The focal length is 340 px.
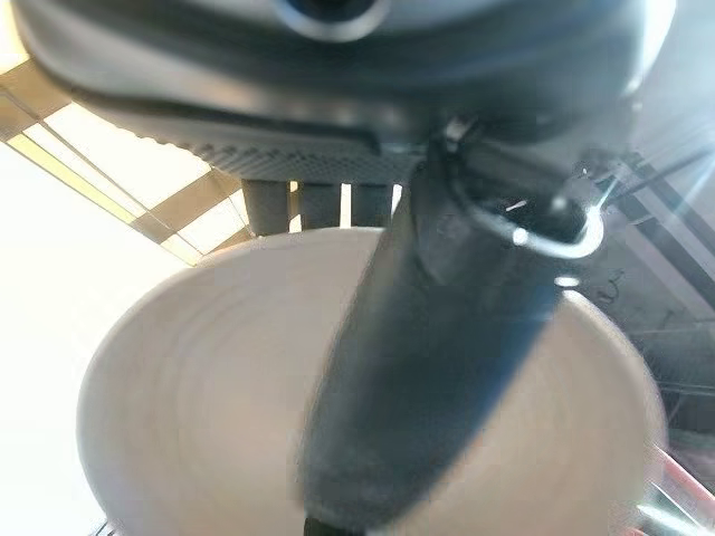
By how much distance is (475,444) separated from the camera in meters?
0.14

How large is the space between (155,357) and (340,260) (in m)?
0.07

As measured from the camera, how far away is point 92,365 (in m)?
0.10

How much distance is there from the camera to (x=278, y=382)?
136 mm

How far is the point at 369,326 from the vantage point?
6.9cm

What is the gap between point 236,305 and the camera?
0.11 m

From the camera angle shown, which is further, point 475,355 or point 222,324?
point 222,324

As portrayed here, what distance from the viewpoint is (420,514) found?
0.462 ft

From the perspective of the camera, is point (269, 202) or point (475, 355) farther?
point (269, 202)

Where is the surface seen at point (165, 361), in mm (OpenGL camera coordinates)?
(-70, -26, -116)

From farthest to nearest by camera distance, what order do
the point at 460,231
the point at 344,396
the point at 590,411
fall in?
the point at 590,411 → the point at 344,396 → the point at 460,231

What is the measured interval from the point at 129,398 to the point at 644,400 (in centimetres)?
16.4

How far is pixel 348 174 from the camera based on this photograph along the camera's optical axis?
77mm

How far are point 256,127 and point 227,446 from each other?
132 millimetres

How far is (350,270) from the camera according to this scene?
106 millimetres

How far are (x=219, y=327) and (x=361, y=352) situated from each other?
6.7 centimetres

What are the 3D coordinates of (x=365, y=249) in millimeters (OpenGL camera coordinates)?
(-2, 10, -99)

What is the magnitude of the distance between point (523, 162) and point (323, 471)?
9.0 centimetres

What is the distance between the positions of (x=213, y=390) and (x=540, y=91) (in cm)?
13.7

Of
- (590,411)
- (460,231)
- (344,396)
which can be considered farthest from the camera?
(590,411)

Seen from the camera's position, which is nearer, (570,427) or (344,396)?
(344,396)

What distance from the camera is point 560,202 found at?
5.5cm

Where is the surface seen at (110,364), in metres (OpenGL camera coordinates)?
(-0.082, -0.025, -0.107)
